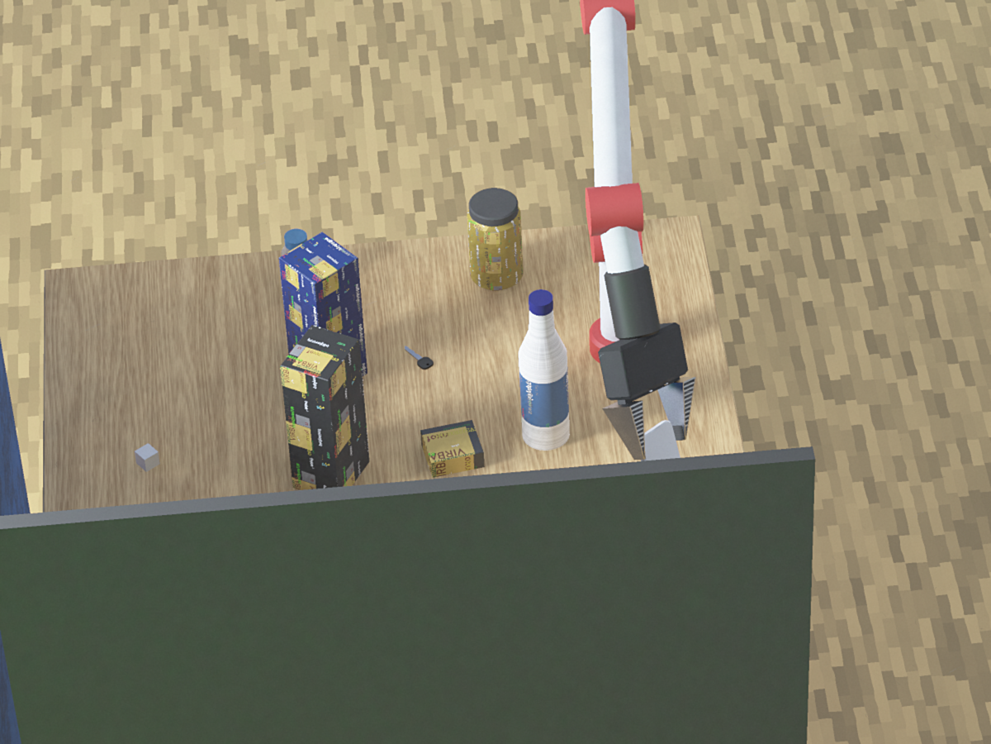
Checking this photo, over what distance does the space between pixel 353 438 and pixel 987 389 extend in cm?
160.8

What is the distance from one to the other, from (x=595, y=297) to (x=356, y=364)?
1.520 feet

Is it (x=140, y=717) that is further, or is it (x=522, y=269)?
(x=522, y=269)

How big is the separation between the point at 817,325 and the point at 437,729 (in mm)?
1920

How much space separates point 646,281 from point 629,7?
14.71 inches

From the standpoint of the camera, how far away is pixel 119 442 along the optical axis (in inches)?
187.24

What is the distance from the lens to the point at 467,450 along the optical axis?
4.682 m

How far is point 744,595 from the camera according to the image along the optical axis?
4191 mm

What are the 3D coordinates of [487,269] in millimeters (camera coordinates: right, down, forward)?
(-10, -134, 4910)

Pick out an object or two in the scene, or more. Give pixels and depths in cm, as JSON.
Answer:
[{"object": "key", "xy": [421, 360], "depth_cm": 484.1}, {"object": "box", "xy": [452, 448], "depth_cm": 468.6}]

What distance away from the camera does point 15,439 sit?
518.8 cm

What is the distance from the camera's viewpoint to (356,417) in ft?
15.195

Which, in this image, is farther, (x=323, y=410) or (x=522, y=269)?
(x=522, y=269)

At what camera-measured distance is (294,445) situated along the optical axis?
15.181 feet

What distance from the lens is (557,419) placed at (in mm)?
4687

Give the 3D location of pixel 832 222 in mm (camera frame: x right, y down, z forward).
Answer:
(560, -248, 6245)

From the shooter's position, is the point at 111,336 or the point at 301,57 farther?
the point at 301,57

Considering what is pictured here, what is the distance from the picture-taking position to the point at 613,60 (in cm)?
444.1
